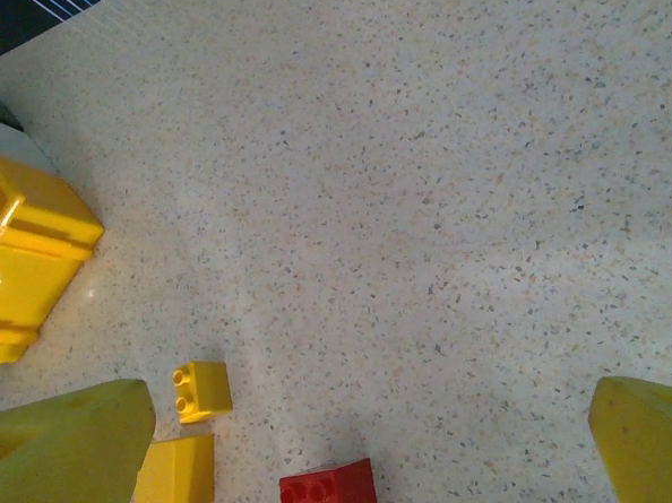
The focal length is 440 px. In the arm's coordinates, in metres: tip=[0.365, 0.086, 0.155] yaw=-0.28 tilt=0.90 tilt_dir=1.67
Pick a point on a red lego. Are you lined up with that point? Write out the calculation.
Red lego: at (347, 483)
Spot straight below the gripper: (496, 397)
Offset right in the picture ≈ -0.068 m
Offset up in the picture ≈ -0.037 m
Picture right, in the arm's axes = (cos(yaw), sin(yaw)) = (cos(-0.28), sin(-0.28)) = (0.961, -0.276)
Picture up, in the arm's axes = (-sin(yaw), cos(yaw)) = (0.276, 0.961)
Move = offset right × picture right + offset up × picture up = -0.068 × (0.961, -0.276) + (-0.037) × (0.276, 0.961) = (-0.076, -0.017) m
Goal = tip + move = (0.365, 0.086) + (-0.076, -0.017) = (0.289, 0.069) m
Length of the move = √((-0.076)² + (-0.017)²) = 0.078 m
Lined up (within 0.02 m)? 0.078 ≥ 0.02, so no
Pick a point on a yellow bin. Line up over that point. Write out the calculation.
Yellow bin: at (51, 232)
Spot straight below the gripper: (496, 397)
Offset right in the picture ≈ -0.329 m
Offset up in the picture ≈ 0.128 m
Picture right, in the arm's axes = (cos(yaw), sin(yaw)) = (cos(-0.28), sin(-0.28)) = (0.961, -0.276)
Picture up, in the arm's axes = (-sin(yaw), cos(yaw)) = (0.276, 0.961)
Move = offset right × picture right + offset up × picture up = -0.329 × (0.961, -0.276) + 0.128 × (0.276, 0.961) = (-0.281, 0.214) m
Goal = tip + move = (0.365, 0.086) + (-0.281, 0.214) = (0.084, 0.300) m
Length of the move = √((-0.281)² + 0.214²) = 0.353 m
Lined up before the move (within 0.02 m)? 0.353 ≥ 0.02, so no
